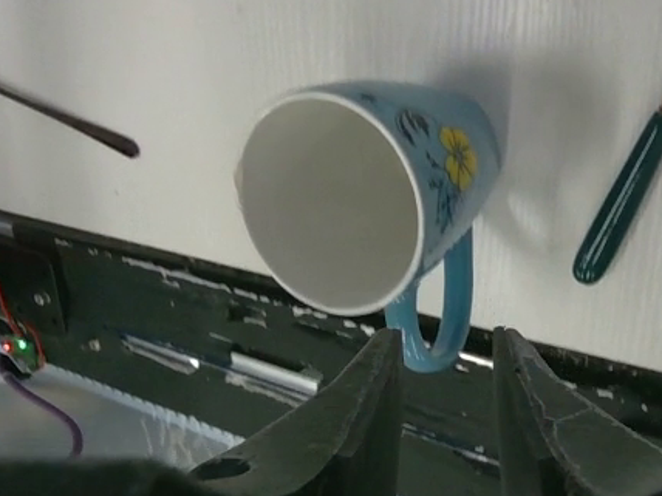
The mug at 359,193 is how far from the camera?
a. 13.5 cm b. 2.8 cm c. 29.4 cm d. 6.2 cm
c

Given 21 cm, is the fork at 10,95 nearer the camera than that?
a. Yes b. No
b

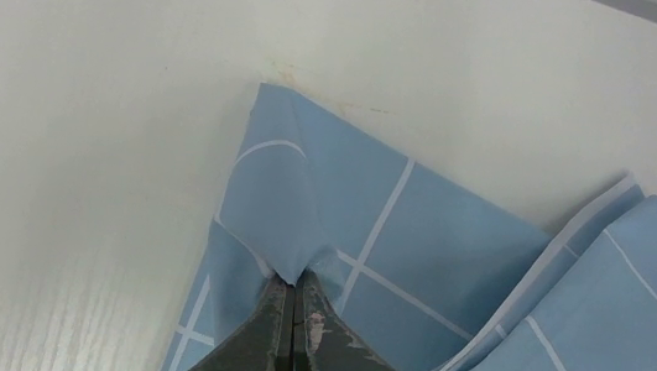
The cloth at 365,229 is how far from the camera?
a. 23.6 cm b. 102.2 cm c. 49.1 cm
a

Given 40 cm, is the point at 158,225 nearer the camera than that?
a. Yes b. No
a

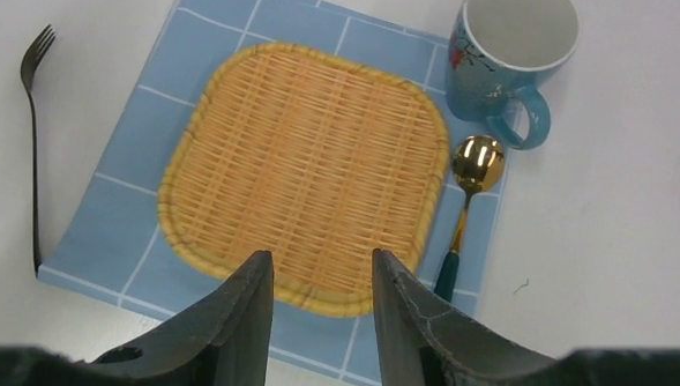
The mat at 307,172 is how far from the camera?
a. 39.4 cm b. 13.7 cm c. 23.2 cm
a

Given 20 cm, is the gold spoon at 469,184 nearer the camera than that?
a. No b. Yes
a

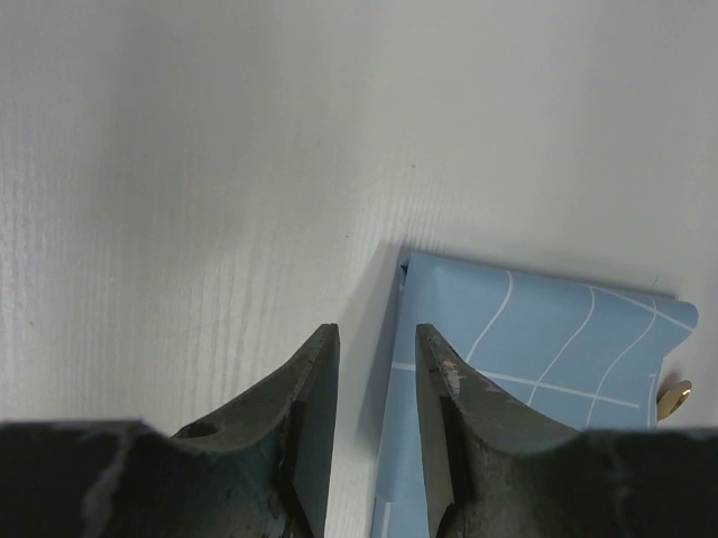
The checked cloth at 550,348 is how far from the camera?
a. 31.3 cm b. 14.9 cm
a

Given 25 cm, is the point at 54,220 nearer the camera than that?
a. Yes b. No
a

